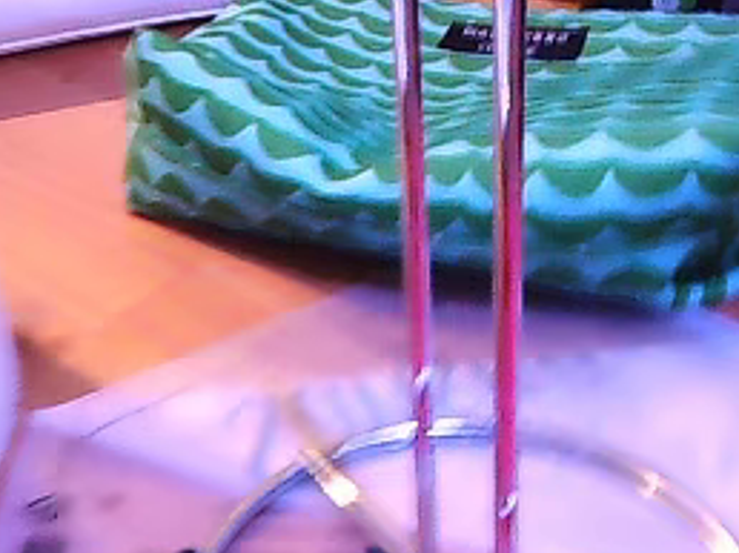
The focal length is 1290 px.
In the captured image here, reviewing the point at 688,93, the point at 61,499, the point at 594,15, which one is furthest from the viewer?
the point at 594,15

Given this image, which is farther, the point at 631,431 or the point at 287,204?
the point at 287,204

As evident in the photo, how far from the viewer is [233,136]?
390mm

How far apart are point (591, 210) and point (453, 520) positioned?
9.3 cm

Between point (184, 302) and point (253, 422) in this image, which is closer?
point (253, 422)

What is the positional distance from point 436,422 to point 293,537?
52 millimetres

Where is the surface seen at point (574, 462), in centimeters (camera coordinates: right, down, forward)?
(5.3, 4.8, 34.1)

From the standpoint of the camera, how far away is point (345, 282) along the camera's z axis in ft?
1.33

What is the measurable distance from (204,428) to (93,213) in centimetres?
11.8

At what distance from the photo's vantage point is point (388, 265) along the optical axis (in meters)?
0.41

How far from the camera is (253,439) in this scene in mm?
352

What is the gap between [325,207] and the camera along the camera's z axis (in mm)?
383

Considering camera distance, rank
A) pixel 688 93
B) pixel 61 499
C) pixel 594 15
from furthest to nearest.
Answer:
pixel 594 15, pixel 688 93, pixel 61 499

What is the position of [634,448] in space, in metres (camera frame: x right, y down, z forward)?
(0.069, 0.045, 0.343)

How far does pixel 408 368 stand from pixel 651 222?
7.8 cm

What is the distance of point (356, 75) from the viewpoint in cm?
46.9

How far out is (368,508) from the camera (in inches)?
13.06

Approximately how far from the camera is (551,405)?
0.36m

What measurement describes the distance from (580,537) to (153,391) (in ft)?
0.42

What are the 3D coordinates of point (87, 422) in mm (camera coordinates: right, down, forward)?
(-80, 42, 362)

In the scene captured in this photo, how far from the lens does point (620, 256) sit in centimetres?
36.4

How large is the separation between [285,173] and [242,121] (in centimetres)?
2.3

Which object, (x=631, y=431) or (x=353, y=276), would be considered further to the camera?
(x=353, y=276)
